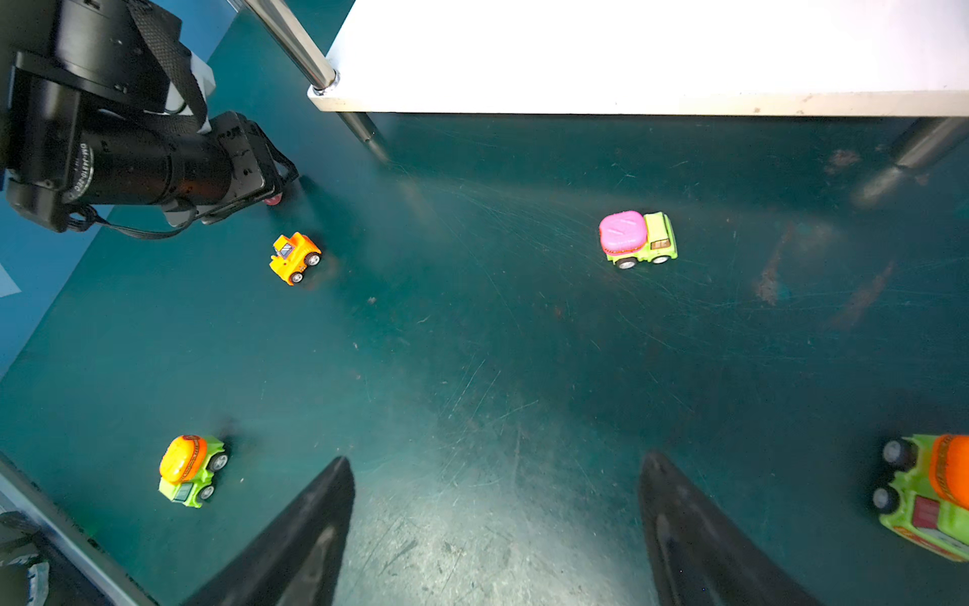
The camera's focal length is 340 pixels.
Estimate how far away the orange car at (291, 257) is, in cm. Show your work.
Real size ≈ 4.3 cm
Edges: (277, 273), (309, 239)
Size in pixels = √((309 - 277)² + (273 - 239)²) = 47 px
Distance from the camera = focal length × real size / size in pixels = 340 × 4.3 / 47 = 31.1 cm
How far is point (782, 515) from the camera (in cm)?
18.4
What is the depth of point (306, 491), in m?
0.077
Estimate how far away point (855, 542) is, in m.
0.173
